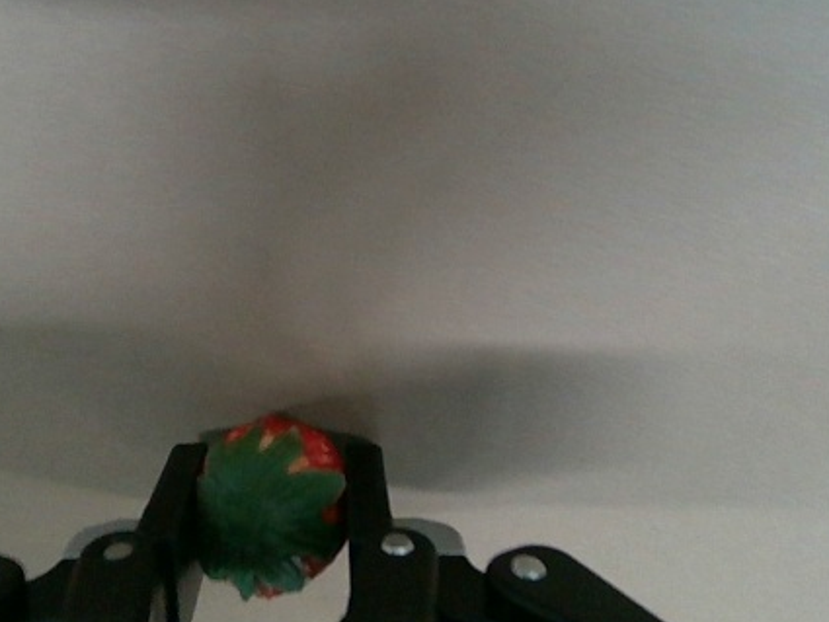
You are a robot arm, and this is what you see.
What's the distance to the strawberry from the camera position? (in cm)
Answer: 13.7 cm or so.
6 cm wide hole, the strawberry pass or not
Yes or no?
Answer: Yes
